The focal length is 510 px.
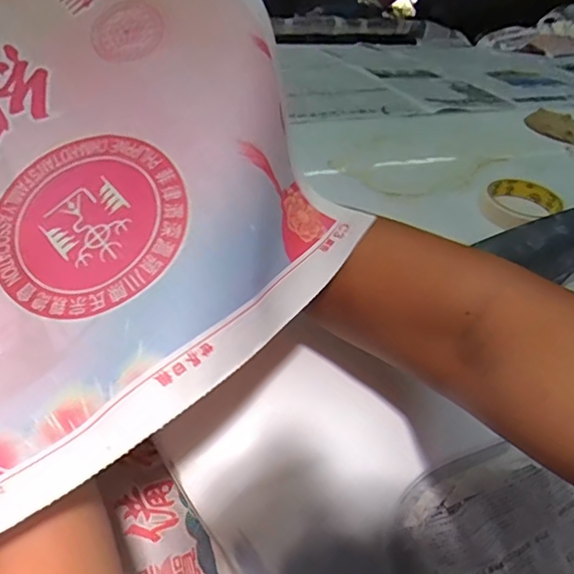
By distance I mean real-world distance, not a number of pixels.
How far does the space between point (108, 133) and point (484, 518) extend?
38.1 centimetres

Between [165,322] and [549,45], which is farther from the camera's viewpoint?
[549,45]

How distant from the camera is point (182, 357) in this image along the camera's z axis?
226 mm

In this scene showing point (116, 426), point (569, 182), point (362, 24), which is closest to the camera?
point (116, 426)

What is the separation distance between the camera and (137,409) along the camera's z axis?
0.215 meters

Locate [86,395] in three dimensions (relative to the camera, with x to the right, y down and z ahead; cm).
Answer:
(-8.4, 4.7, 22.1)

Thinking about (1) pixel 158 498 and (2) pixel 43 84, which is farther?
(1) pixel 158 498

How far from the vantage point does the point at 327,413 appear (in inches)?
14.03

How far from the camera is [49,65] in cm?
30.5

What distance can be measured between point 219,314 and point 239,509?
0.159 meters

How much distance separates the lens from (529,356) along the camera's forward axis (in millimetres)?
239

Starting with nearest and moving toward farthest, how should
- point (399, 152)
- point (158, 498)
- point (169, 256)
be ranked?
1. point (169, 256)
2. point (158, 498)
3. point (399, 152)

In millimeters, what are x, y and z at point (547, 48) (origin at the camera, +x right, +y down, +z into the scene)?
(676, -609, 1345)

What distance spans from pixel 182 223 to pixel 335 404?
0.179m

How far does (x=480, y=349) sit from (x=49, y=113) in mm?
255

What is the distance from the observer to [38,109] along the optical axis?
0.294 metres

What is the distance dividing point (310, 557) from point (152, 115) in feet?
0.963

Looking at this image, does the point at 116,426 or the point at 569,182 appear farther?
the point at 569,182

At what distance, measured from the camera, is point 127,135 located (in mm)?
276

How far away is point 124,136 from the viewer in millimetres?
276

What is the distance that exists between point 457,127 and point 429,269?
0.584 metres

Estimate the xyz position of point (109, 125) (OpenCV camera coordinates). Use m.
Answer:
(-0.087, -0.079, 0.282)

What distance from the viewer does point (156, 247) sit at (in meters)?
0.245
